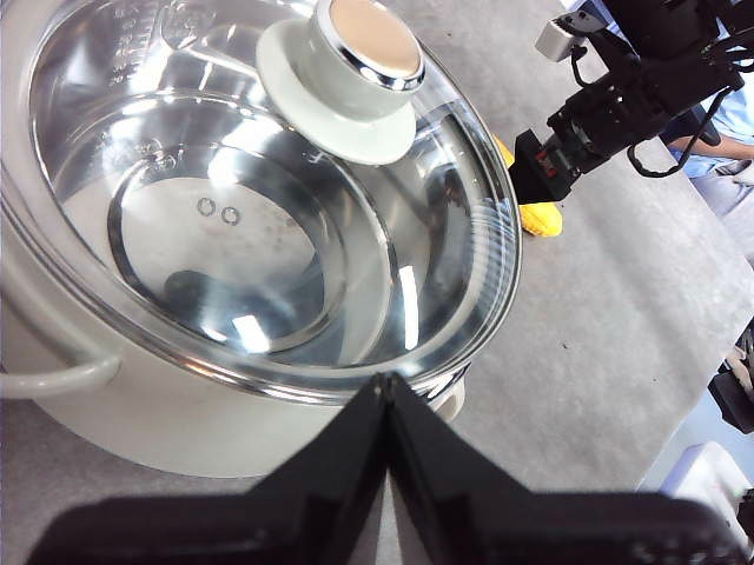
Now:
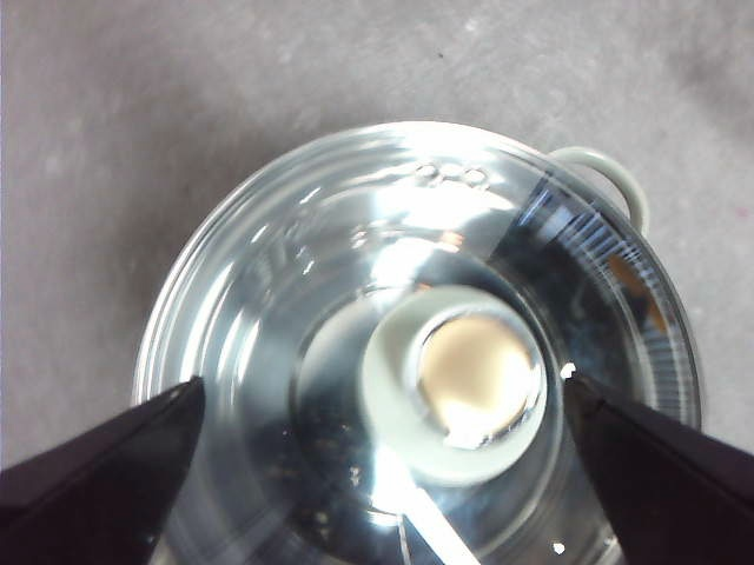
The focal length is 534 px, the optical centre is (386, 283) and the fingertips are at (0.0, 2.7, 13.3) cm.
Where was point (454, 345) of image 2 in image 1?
[357, 15]
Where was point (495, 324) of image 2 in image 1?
[383, 14]
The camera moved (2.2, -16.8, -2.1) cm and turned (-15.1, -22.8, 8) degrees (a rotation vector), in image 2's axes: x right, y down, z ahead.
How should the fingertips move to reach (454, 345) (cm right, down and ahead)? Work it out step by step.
Same point in image 1: (357, 15)
Lens distortion: small
Without the rotation = (357, 15) rotated by (15.1, 22.8, -8) degrees = (534, -223)
Shift in y = -223 - 345 = -568 px
Pixels from centre = -223 - 283 = -506 px
Depth = (focal length * move down - pixels from centre * move ahead) / shift = (534 * (-16.8) - (-506) * (-2.1)) / (-568) = (-8971.2 - 1062.6) / (-568) = -10033.8 / (-568) = 17.7 cm
Right of the camera = (x - centre x) * depth / focal length = (454 - 386) * 17.7 / 534 = 2.3 cm
Down from the camera = (y - centre y) * depth / focal length = (345 - 283) * 17.7 / 534 = 2.1 cm
From the fingertips = (right, down, depth) - fingertips = (2.3, 2.1, 17.7) - (0.0, 2.7, 13.3) = (2.3, -0.6, 4.4) cm
Between the fingers? no
